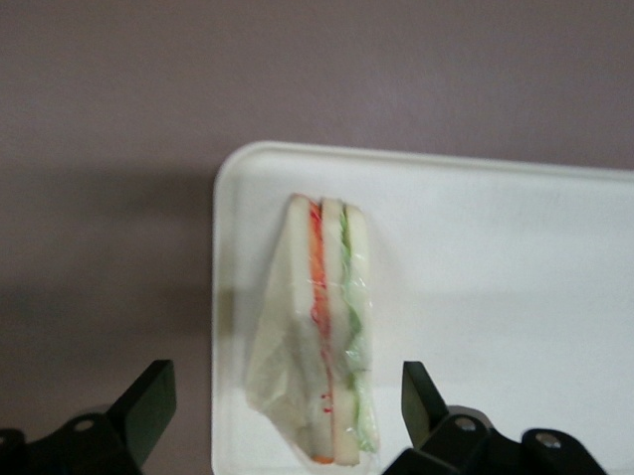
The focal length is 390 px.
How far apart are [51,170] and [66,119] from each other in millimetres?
33

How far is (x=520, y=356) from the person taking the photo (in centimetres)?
29.2

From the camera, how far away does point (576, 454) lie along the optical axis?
0.295 ft

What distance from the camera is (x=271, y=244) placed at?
25.8 centimetres

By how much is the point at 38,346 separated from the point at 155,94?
191 mm

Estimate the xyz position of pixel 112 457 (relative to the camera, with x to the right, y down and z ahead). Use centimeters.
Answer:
(-4.5, 4.9, 8.5)

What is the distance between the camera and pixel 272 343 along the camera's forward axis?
250mm

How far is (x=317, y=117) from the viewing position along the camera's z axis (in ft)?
0.806

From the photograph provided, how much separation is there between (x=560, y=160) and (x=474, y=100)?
0.075m

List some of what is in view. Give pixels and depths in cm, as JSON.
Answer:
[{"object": "cream tray", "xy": [498, 258], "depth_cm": 27.3}, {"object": "sandwich", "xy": [331, 326], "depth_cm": 23.0}]

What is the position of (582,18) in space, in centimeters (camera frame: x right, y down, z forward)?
(16.7, -13.8, 24.3)

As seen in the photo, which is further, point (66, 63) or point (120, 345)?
point (120, 345)

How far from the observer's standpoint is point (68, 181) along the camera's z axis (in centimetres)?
24.5

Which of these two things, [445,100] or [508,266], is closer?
[445,100]

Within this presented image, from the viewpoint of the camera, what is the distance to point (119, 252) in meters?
0.257

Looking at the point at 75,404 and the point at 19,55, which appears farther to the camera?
the point at 75,404

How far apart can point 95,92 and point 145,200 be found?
0.070 metres

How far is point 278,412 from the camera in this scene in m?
0.232
